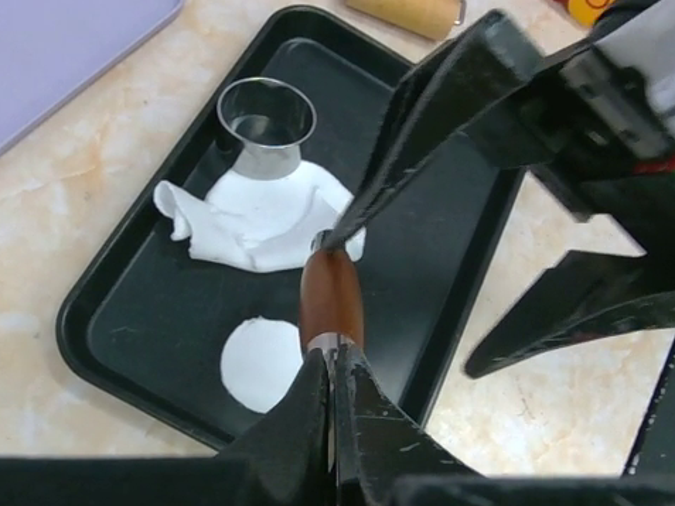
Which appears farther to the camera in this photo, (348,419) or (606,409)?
(606,409)

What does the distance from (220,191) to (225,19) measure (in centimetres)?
16.4

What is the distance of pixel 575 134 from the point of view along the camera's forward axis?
231 millimetres

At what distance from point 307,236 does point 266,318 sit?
0.213 feet

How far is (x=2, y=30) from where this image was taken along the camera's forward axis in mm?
443

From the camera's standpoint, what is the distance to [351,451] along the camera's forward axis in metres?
0.087

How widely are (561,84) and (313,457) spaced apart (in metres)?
0.176

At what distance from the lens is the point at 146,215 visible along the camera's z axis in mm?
411

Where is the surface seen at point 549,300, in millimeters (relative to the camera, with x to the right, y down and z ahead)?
(93, 21, 268)

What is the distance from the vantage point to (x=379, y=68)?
0.520 m

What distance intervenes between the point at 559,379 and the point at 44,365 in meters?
0.370

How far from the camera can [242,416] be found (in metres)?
0.397

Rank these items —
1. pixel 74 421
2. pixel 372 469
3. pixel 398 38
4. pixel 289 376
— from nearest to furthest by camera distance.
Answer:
pixel 372 469
pixel 74 421
pixel 289 376
pixel 398 38

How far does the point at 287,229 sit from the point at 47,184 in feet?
0.546

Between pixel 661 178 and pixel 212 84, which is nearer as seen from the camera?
pixel 661 178

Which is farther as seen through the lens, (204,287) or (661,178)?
(204,287)

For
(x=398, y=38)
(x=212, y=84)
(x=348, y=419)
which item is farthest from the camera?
(x=398, y=38)

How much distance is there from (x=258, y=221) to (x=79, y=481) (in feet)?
1.336

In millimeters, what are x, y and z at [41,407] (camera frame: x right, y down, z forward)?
(-180, 94, 366)

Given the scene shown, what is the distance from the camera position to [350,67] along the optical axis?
52.3 centimetres

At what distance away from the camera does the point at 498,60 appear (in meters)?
0.181

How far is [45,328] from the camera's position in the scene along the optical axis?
0.383 metres

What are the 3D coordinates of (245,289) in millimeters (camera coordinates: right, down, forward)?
(-65, 25, 428)
